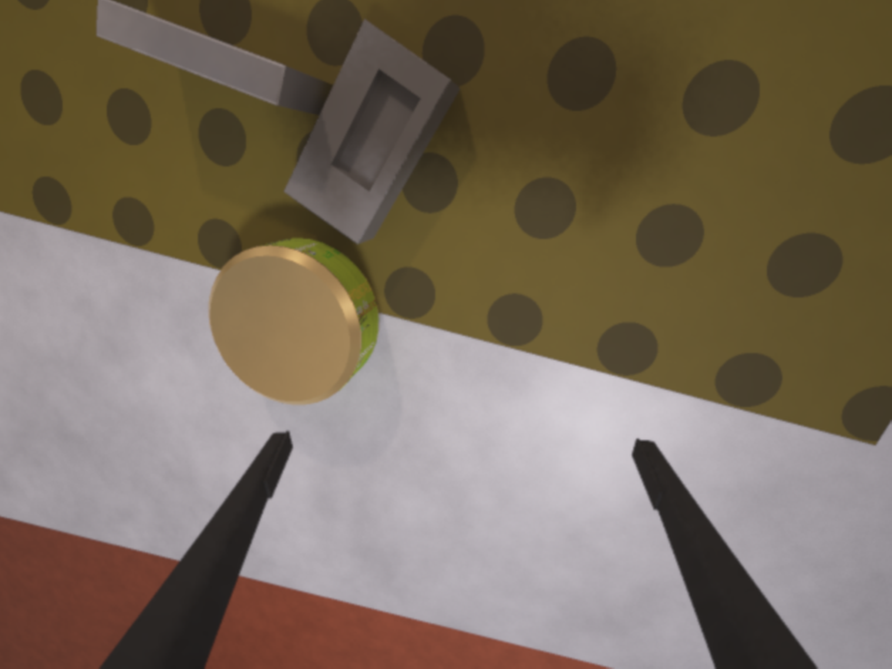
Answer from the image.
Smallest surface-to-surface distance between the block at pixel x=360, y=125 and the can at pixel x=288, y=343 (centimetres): 1.5
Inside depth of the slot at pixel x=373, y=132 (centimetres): 0.7
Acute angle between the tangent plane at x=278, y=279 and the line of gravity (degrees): 90
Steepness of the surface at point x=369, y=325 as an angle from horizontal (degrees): 90
